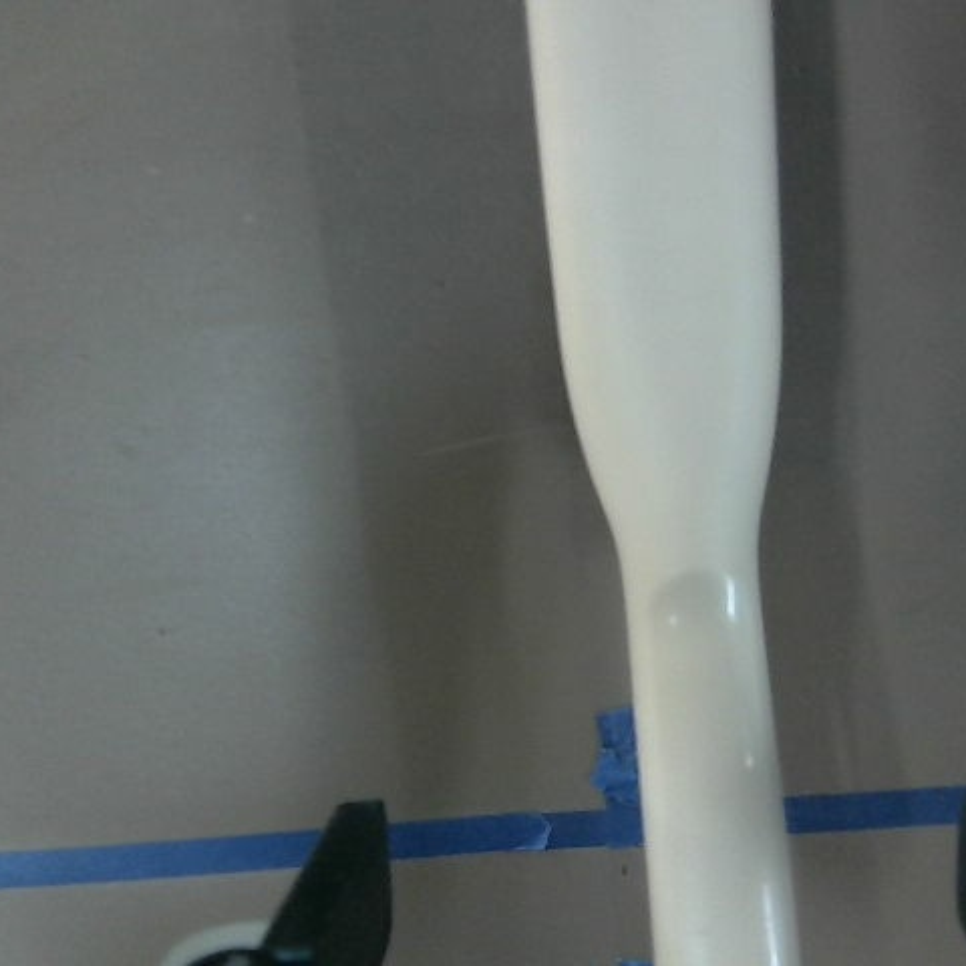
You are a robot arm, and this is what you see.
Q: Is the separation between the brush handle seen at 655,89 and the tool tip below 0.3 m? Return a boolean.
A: true
